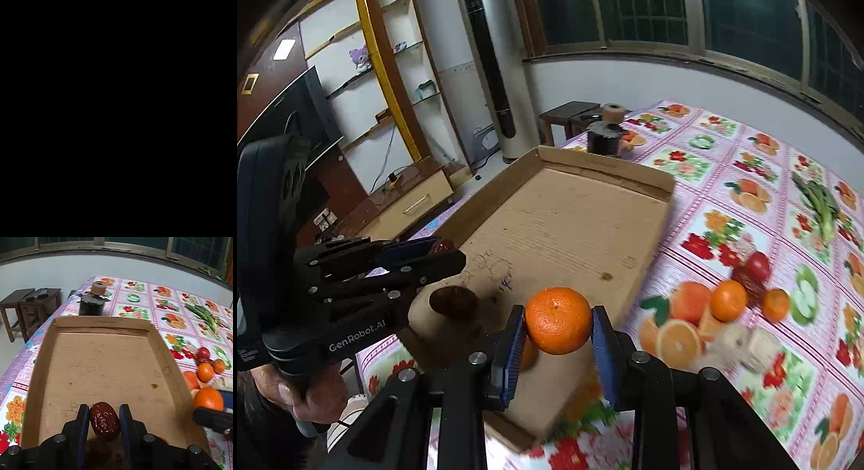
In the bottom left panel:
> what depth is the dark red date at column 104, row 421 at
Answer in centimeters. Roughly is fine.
approx. 11 centimeters
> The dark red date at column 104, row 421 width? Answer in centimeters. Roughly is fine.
approx. 2 centimeters
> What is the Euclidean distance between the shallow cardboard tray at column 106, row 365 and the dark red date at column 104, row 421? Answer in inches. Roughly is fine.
approx. 6 inches
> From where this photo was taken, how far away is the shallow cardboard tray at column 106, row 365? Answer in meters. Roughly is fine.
approx. 0.26 meters
